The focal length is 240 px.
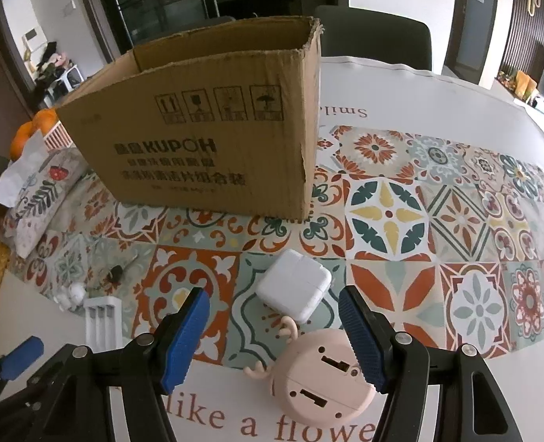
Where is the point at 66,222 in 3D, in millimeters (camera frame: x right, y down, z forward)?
(-310, 0, 269)

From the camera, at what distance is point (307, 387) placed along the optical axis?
0.390ft

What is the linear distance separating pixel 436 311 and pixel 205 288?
20.1cm

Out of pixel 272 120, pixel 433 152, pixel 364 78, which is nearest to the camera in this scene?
pixel 272 120

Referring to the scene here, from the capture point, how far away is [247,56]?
100 mm

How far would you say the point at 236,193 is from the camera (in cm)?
20.0

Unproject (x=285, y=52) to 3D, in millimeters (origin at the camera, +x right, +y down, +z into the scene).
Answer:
(6, -82, 97)

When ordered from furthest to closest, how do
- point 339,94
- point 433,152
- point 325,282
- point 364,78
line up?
point 364,78
point 339,94
point 433,152
point 325,282

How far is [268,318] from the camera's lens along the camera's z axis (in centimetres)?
18.0

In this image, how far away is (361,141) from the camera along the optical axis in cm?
27.8

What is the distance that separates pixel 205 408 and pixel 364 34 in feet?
2.745

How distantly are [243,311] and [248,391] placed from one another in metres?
0.065

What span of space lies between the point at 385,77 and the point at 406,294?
42.6cm

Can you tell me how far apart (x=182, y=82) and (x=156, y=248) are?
0.546 feet

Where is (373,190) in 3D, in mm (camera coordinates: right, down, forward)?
(105, -32, 235)

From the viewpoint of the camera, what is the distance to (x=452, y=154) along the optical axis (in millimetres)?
256

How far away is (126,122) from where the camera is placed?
148mm

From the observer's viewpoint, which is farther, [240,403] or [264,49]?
[264,49]

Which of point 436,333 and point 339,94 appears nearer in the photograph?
point 436,333

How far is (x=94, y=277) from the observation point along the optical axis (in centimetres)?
21.4

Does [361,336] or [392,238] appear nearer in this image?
[361,336]

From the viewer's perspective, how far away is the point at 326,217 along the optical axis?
22.4 centimetres

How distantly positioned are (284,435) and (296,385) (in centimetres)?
6.0
